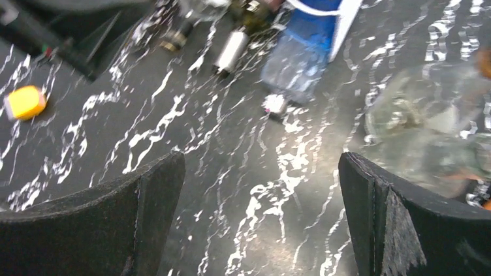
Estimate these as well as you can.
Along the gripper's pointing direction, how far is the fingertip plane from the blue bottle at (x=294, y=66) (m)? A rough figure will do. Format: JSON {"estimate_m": 0.24}
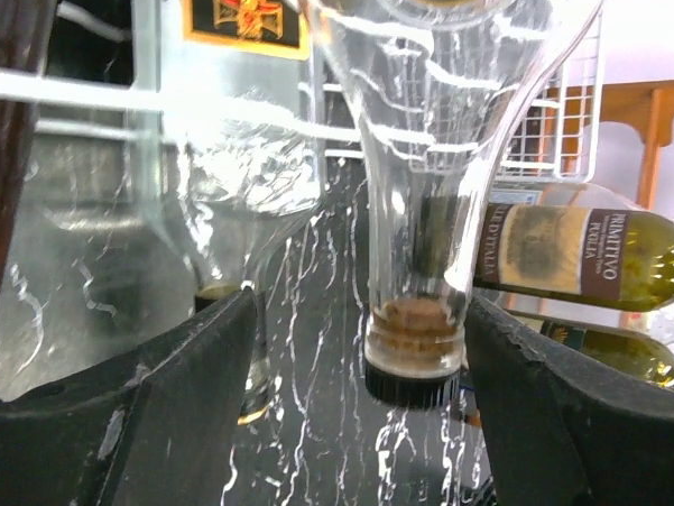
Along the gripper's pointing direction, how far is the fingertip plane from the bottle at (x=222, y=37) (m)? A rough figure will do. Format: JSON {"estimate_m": 0.07}
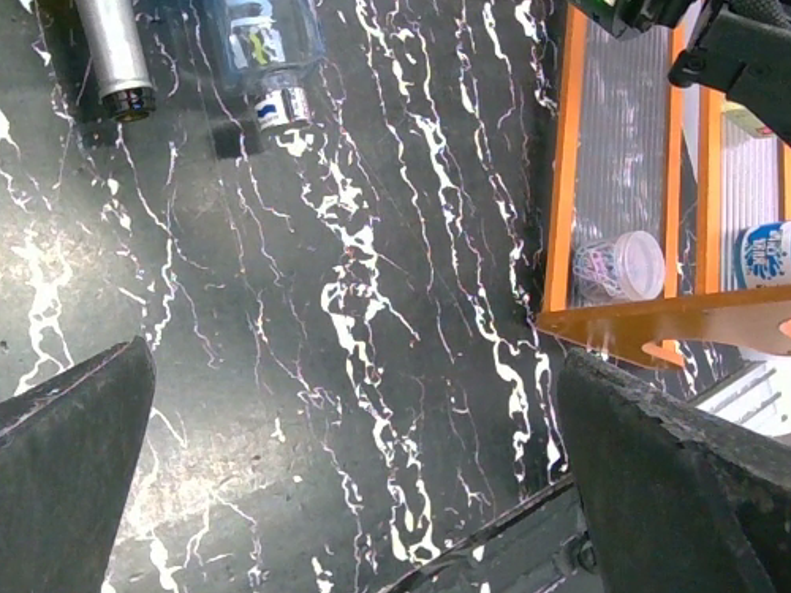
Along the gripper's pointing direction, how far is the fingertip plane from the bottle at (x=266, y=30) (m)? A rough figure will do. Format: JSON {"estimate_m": 0.29}
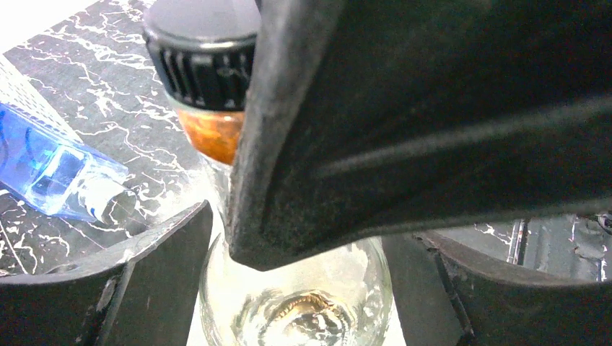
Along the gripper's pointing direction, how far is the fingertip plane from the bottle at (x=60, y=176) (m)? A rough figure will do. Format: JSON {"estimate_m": 0.08}
